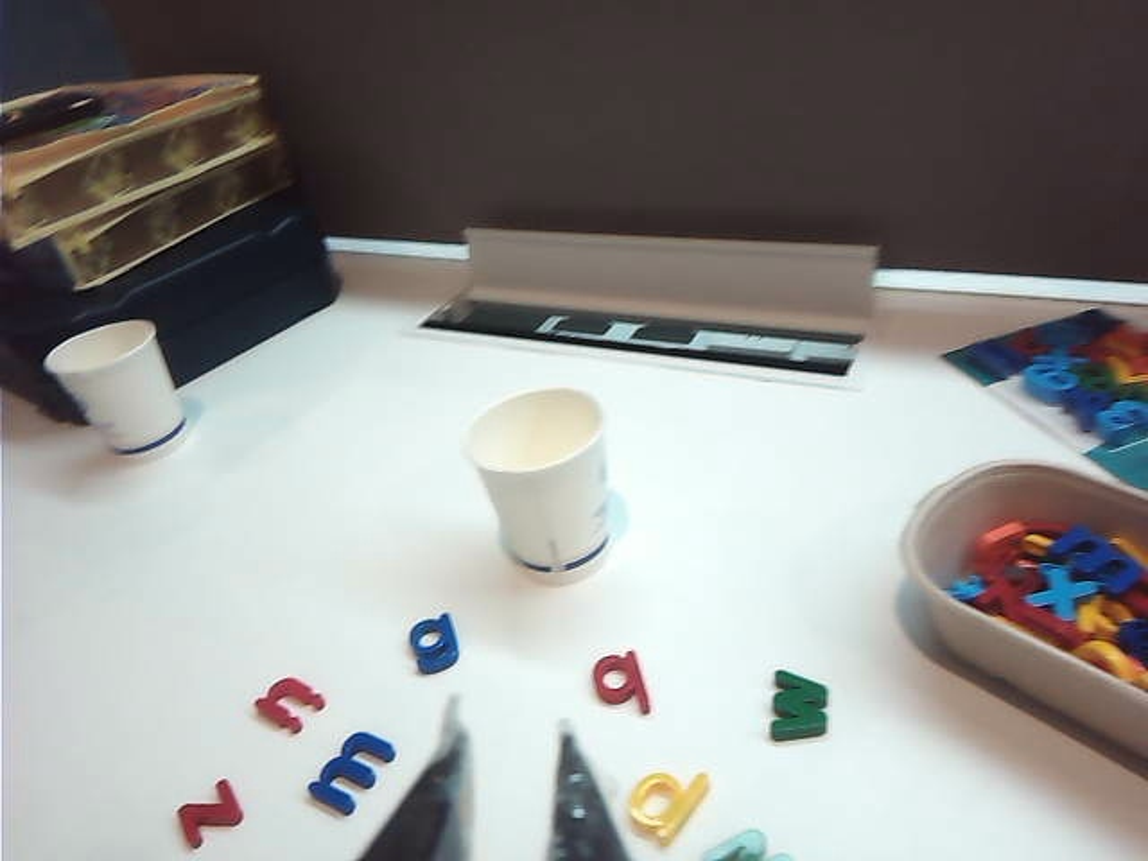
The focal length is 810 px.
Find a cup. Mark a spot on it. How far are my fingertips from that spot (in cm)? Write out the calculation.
Where the fingertips would meet: at (508, 745), depth ≈ 9.6 cm
Cup: at (113, 368), depth ≈ 54.8 cm
Ahead = object depth - fingertip depth = 54.8 - 9.6 = 45.2 cm
Right of the fingertips ≈ -30.5 cm
Down from the fingertips ≈ -7.7 cm
Distance = √(ahead² + right² + down²) = √(45.2² + (-30.5)² + (-7.7)²) = 55.1 cm
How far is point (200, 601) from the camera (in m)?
0.462
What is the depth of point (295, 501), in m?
0.530
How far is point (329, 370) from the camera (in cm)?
67.9
